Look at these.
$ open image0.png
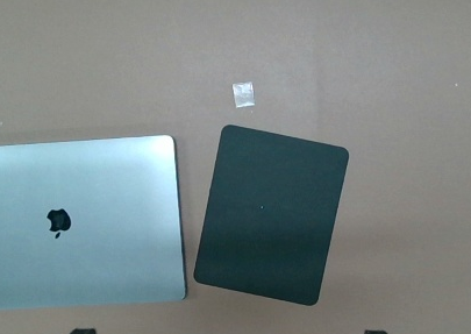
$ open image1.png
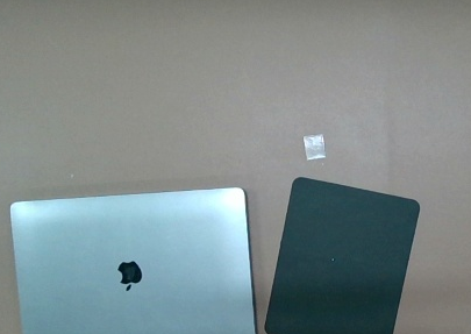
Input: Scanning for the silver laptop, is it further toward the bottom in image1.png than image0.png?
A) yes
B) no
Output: A) yes
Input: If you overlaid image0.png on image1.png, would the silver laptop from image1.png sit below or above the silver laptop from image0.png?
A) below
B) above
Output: A) below
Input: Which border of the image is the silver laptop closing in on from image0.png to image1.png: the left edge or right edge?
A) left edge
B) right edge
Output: B) right edge
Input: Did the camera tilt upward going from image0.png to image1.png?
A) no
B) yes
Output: B) yes
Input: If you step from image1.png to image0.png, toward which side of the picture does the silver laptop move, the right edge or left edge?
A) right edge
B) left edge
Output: B) left edge
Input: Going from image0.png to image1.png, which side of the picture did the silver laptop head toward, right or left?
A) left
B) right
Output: B) right
